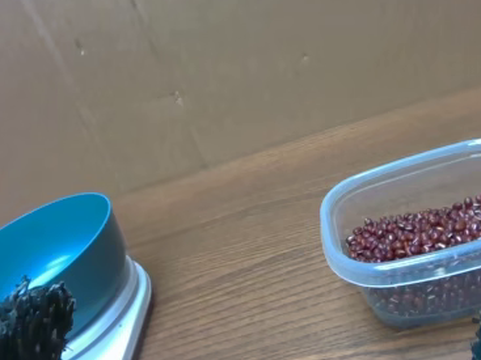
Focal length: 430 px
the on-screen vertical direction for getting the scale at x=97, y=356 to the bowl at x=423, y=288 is up
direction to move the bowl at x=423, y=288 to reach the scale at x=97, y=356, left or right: left
